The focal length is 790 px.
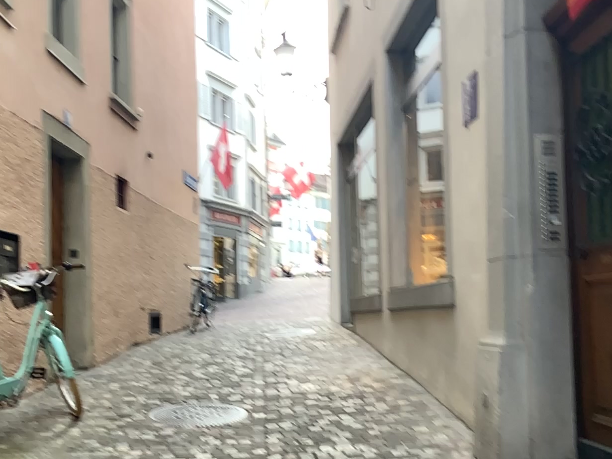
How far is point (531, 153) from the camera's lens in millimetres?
4157

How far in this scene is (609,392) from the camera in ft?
12.4

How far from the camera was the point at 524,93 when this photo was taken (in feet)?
13.8

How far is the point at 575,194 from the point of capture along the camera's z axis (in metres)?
4.05

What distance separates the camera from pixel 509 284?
4146 mm

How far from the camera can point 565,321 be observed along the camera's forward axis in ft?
13.4

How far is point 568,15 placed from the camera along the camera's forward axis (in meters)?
3.95

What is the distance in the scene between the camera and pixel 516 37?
423cm

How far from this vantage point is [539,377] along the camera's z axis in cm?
399
